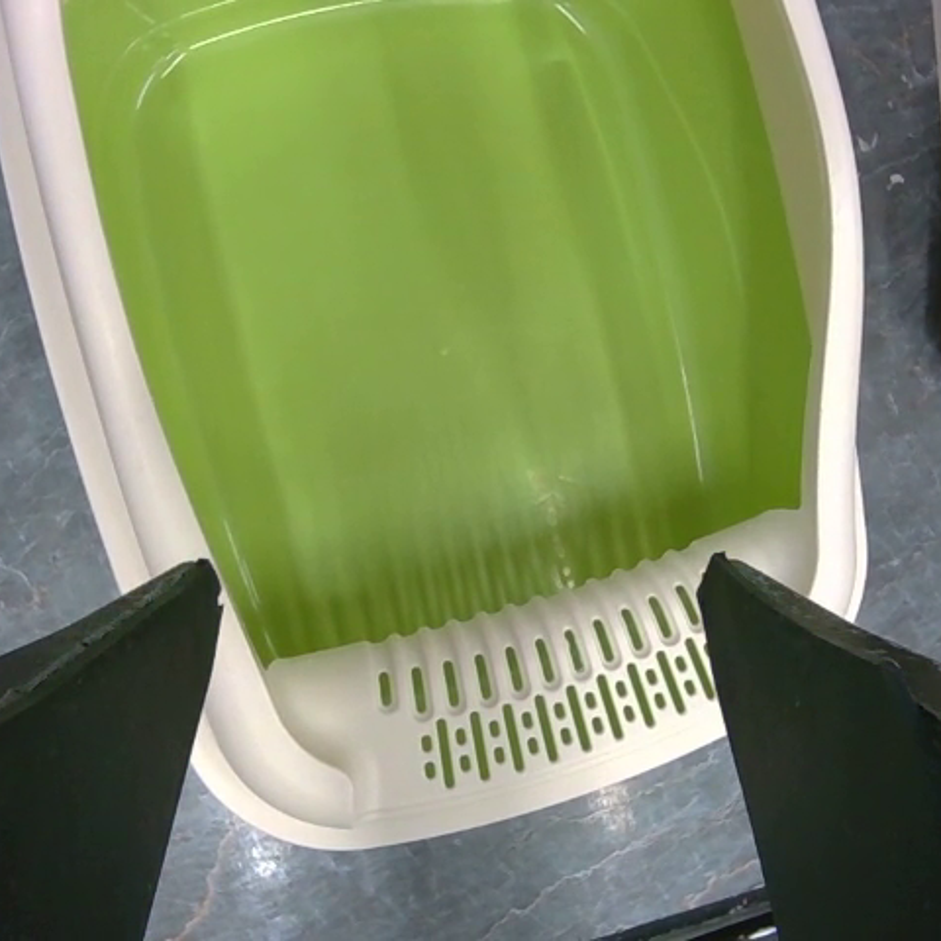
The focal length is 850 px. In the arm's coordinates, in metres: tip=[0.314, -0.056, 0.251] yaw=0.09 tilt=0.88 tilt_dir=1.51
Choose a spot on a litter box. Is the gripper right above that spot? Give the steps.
Litter box: pixel (442, 236)
Going straight down, the gripper lands at: (365, 508)
Error right in the image: about 0.034 m
Error up in the image: about 0.124 m
Image right, in the arm's axes = (cos(yaw), sin(yaw)) = (cos(0.09), sin(0.09)) = (0.996, 0.090)
Image up, in the arm's axes = (-sin(yaw), cos(yaw)) = (-0.090, 0.996)
Move = error right * image right + error up * image up = 0.034 * (0.996, 0.090) + 0.124 * (-0.090, 0.996) = (0.023, 0.127) m
Goal = tip + move = (0.314, -0.056) + (0.023, 0.127) = (0.337, 0.071) m
Distance to move = sqrt(0.023^2 + 0.127^2) = 0.129 m
Lined up (within 0.02 m)? 0.129 >= 0.02, so no
